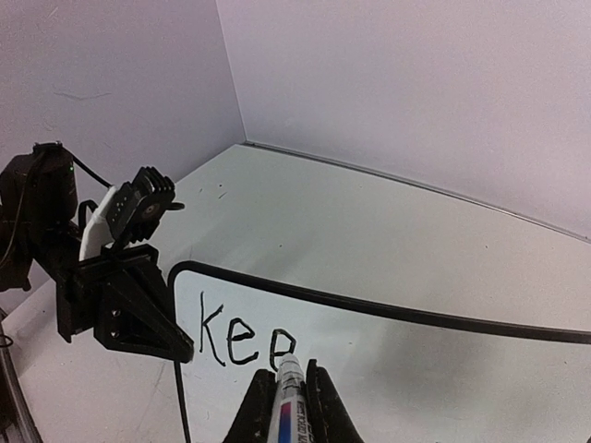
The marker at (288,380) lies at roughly 3.5 in from the camera.
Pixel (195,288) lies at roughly 7.5 in from the camera.
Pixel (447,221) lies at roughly 18.6 in from the camera.
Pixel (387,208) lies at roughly 20.6 in from the camera.
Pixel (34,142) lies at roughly 17.2 in from the camera.
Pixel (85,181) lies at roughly 21.3 in from the camera.
